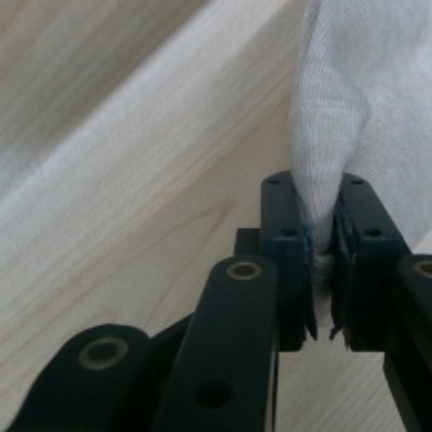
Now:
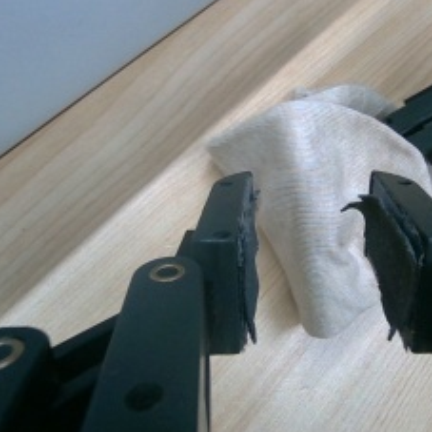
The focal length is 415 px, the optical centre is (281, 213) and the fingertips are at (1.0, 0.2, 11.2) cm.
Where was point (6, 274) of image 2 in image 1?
[105, 55]
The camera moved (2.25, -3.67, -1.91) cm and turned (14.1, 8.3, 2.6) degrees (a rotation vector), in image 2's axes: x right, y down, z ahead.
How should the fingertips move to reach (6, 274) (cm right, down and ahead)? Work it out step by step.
Match in image 1: (105, 55)
Lens distortion: small
Without the rotation = (105, 55) rotated by (-14.1, -8.3, -2.6) degrees = (37, 166)
Shift in y = 166 - 274 = -108 px
Pixels from centre = 166 - 213 = -47 px
Depth = (focal length * move down - pixels from centre * move ahead) / shift = (415 * (-3.67) - (-47) * (-1.91)) / (-108) = (-1523.05 - 89.77) / (-108) = -1612.82 / (-108) = 14.9 cm
Right of the camera = (x - centre x) * depth / focal length = (6 - 281) * 14.9 / 415 = -9.9 cm
Down from the camera = (y - centre y) * depth / focal length = (274 - 213) * 14.9 / 415 = 2.2 cm
Offset = (right, down, depth) - fingertips = (-9.9, 2.2, 14.9) - (1.0, 0.2, 11.2) = (-10.9, 2.0, 3.7) cm
Would the fingertips close on that exact spot? no
